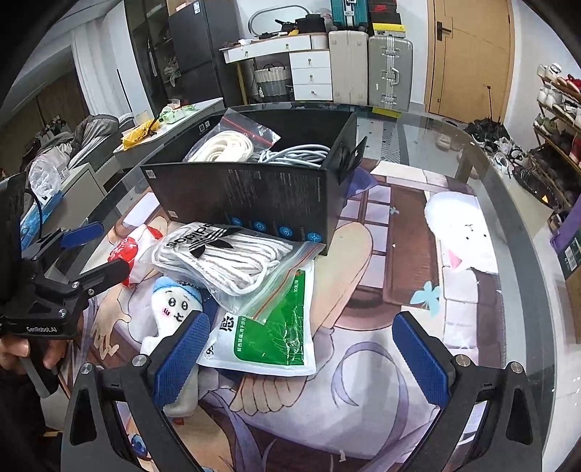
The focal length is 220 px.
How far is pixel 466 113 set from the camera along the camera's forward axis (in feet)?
4.787

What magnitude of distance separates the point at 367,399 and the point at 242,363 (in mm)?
74

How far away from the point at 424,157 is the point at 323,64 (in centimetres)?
171.7

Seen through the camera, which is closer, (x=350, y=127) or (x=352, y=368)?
(x=352, y=368)

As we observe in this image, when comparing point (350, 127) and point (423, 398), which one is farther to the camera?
point (350, 127)

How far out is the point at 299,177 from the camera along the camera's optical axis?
120 mm

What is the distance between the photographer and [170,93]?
1.814 metres

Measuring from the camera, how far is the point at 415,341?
82 mm

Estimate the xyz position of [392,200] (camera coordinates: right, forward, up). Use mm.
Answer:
(90, 203, 51)

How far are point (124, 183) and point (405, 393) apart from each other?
539 millimetres

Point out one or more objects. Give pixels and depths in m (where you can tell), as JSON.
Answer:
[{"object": "red balloon-glue packet", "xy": [125, 254]}, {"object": "green-white packet", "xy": [272, 334], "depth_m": 0.121}, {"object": "bagged white rope", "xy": [225, 145]}, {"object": "black box", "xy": [254, 196], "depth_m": 0.144}, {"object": "blue cap", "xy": [165, 284], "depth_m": 0.129}]

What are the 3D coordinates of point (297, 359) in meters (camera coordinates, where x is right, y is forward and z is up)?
(-0.002, 0.113, -0.059)

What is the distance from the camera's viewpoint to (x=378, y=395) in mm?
104

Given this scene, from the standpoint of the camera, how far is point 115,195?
31.9 cm

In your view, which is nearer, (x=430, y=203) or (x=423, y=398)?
(x=423, y=398)

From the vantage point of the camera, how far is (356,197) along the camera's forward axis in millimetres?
208

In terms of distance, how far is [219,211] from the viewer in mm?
171

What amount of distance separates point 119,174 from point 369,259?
205.6 cm
